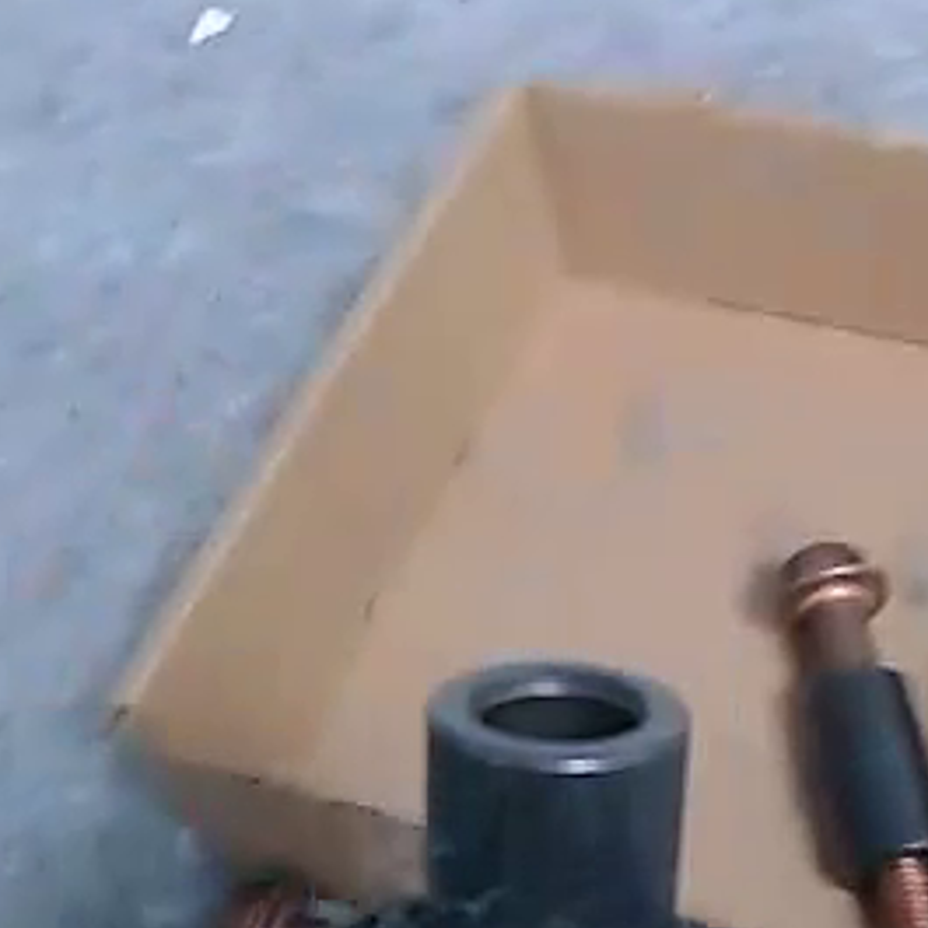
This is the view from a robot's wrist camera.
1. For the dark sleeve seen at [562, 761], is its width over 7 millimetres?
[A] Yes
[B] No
A
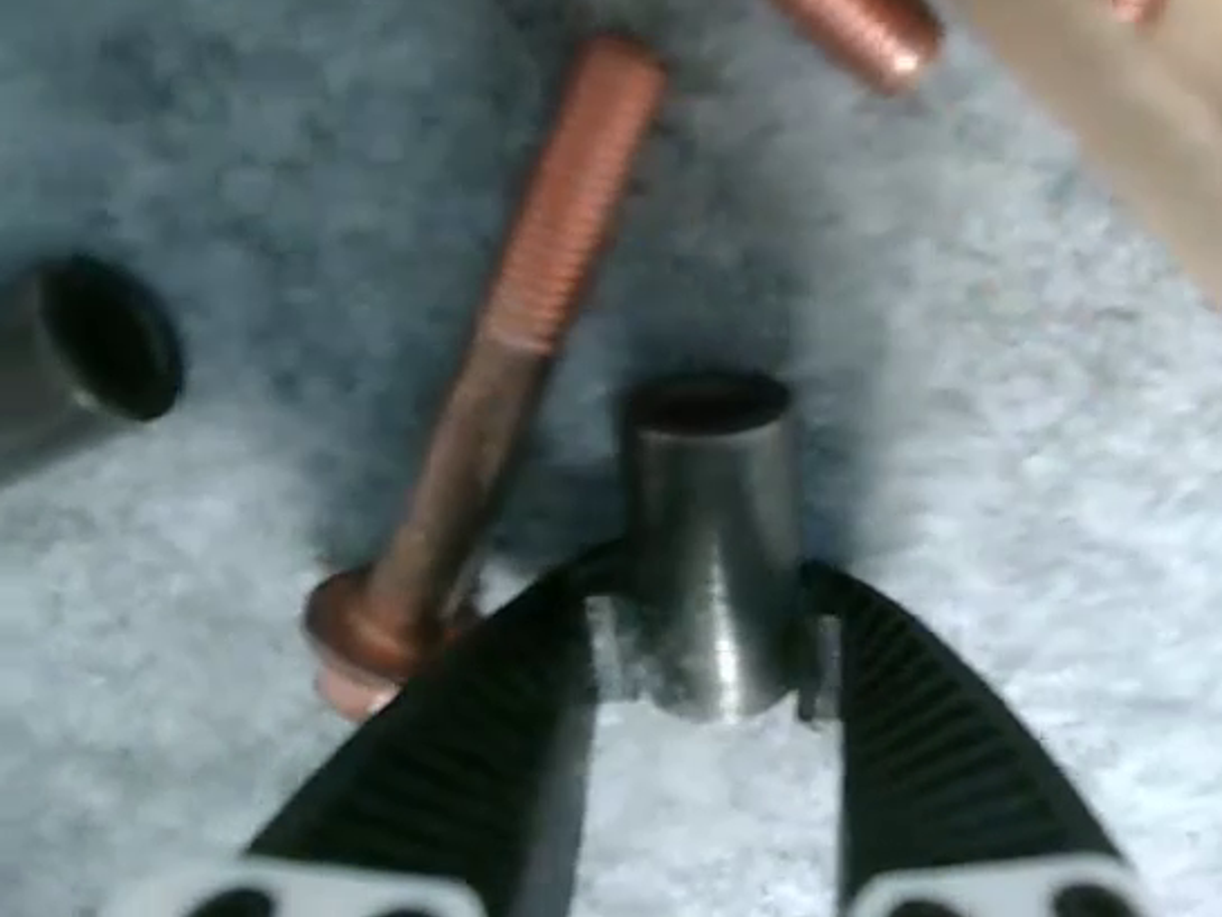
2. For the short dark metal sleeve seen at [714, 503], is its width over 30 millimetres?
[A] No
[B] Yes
A
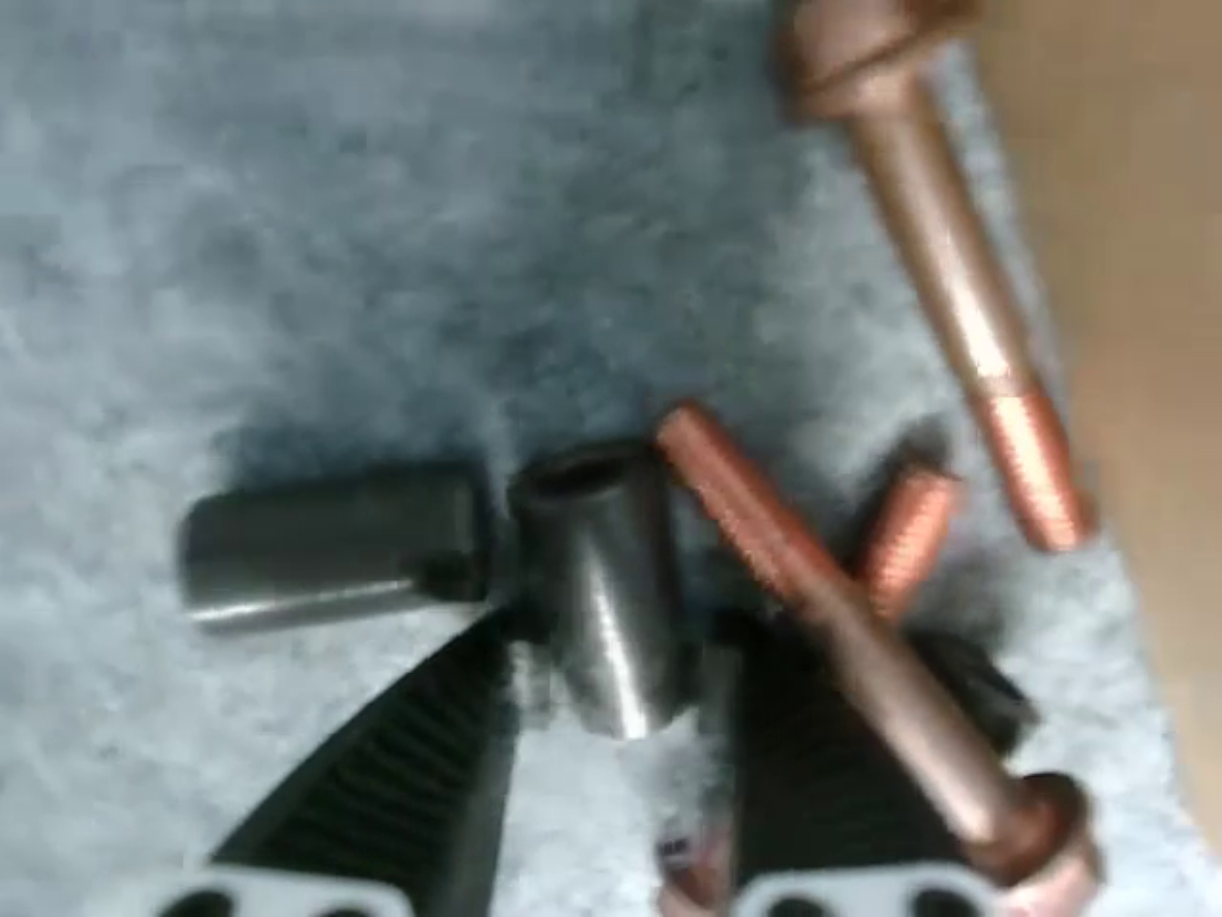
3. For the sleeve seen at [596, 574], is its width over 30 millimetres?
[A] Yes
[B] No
B
